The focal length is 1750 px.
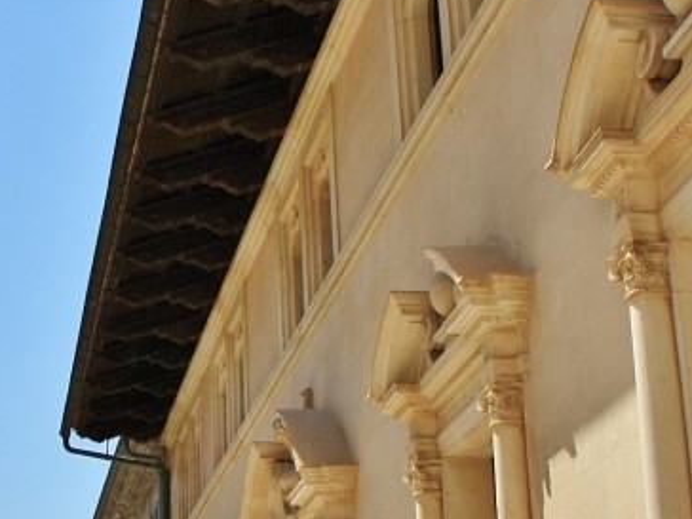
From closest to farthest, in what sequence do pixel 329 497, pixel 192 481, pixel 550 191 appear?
pixel 550 191, pixel 329 497, pixel 192 481

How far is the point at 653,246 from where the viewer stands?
719cm

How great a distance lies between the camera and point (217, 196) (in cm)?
1834

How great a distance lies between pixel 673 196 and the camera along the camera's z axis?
7129 mm

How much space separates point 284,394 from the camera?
50.1 feet

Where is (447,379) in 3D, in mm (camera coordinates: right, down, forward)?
(571, 677, 9928)

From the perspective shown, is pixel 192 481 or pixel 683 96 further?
pixel 192 481

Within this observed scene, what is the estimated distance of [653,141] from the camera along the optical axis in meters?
7.16

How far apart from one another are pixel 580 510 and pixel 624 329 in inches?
36.9

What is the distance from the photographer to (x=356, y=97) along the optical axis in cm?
1320

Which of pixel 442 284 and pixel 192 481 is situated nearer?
pixel 442 284

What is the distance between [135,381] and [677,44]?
17270mm

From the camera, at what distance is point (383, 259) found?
11875mm

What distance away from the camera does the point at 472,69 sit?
32.7 ft

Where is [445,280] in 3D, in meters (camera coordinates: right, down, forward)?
(0.54, 0.12, 9.57)

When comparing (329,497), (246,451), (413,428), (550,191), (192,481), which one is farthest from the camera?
(192,481)

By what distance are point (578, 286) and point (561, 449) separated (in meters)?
0.78

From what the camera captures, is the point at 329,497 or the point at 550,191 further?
the point at 329,497

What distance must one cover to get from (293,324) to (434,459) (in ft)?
17.1

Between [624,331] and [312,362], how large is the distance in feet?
22.3

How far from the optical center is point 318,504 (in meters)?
12.7

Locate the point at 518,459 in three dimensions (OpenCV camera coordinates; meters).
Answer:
(0.85, 0.99, 8.72)

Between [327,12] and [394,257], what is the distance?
3.15 metres
